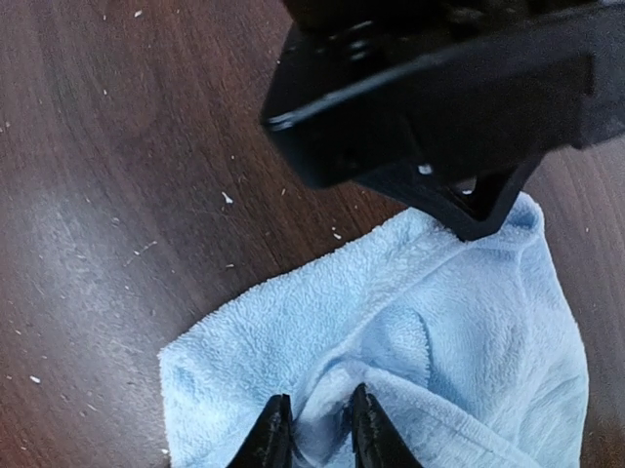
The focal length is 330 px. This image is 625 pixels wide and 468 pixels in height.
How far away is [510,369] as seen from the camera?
0.117m

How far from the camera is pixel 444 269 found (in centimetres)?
12.6

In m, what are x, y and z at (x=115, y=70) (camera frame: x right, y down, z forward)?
(-0.100, -0.080, 0.130)

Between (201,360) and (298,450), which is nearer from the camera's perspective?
(298,450)

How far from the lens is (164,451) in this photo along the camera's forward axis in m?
0.114

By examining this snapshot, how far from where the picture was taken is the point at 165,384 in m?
0.116

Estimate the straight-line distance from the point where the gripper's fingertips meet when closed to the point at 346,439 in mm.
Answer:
17

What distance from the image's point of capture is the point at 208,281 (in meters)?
0.127

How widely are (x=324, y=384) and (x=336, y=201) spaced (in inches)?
2.92

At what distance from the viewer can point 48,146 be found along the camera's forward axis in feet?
0.396

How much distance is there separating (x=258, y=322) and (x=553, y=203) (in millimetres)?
174

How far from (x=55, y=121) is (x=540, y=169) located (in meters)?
0.265

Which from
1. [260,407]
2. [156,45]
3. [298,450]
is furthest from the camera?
[156,45]

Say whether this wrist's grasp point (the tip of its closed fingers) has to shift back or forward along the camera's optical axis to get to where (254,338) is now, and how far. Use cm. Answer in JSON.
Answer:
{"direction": "forward", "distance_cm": 2.8}

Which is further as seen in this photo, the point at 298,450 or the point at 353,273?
the point at 353,273

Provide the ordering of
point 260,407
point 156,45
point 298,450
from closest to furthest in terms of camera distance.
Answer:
point 298,450 < point 260,407 < point 156,45

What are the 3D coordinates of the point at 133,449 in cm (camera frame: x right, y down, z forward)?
(-8.4, 9.9, 11.1)

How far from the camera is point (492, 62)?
3.3cm

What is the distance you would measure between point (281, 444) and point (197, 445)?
0.201ft

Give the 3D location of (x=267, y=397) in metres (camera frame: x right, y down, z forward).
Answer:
(-0.019, 0.063, 0.115)

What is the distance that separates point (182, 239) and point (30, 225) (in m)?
0.081

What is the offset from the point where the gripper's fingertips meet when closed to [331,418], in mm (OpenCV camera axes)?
(3, 6, 3)

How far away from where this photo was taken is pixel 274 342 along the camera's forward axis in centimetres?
12.1

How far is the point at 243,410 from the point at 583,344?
0.202 meters

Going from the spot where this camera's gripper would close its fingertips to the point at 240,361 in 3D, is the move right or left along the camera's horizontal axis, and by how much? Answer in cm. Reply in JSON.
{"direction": "left", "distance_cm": 3.1}

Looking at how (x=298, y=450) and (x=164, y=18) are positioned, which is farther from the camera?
(x=164, y=18)

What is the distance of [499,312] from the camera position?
122 millimetres
